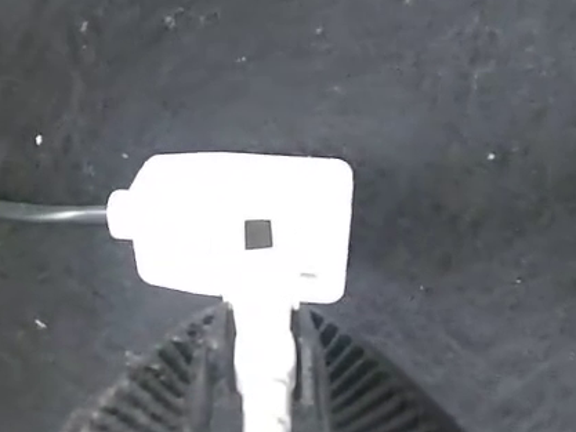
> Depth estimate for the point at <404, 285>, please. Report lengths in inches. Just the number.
6.4
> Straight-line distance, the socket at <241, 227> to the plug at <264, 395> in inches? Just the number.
1.5
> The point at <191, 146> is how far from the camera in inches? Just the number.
5.8
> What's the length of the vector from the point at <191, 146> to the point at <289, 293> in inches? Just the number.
1.7
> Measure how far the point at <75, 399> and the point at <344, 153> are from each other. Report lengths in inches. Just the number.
4.7
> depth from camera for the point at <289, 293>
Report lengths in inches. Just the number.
5.2
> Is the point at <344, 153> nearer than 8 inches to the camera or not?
yes
